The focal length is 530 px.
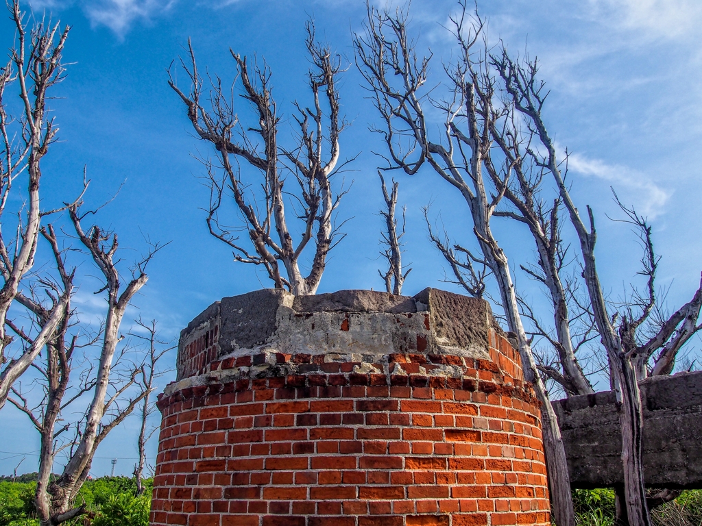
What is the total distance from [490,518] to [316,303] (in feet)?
5.59

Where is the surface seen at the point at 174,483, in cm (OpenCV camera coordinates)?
(-117, 147, 353)

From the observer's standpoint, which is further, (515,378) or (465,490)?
(515,378)

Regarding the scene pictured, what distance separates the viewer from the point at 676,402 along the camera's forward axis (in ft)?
18.2

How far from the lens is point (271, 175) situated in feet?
28.7

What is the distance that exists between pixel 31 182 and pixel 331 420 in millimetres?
9103

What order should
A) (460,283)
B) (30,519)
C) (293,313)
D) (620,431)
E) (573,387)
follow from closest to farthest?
(293,313) < (620,431) < (573,387) < (460,283) < (30,519)

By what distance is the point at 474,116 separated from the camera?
9.36 metres

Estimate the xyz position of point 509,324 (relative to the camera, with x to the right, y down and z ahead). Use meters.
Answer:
(2.34, 0.90, 7.83)

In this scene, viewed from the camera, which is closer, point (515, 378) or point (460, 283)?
point (515, 378)

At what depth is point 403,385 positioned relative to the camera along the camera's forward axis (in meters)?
3.26

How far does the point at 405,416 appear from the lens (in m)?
3.18

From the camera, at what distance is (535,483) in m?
3.61

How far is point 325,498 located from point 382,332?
1.06 metres

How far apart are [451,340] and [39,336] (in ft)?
29.4

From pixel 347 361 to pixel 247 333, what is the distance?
76 centimetres

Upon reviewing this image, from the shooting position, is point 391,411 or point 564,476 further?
point 564,476

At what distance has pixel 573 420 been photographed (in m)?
6.47

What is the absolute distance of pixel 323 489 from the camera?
301 cm

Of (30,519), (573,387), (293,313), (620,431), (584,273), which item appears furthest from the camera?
(30,519)

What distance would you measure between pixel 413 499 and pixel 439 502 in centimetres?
16

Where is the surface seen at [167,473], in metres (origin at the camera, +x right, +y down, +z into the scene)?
(-1.27, 1.46, 3.66)

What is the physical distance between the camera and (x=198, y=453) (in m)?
3.42
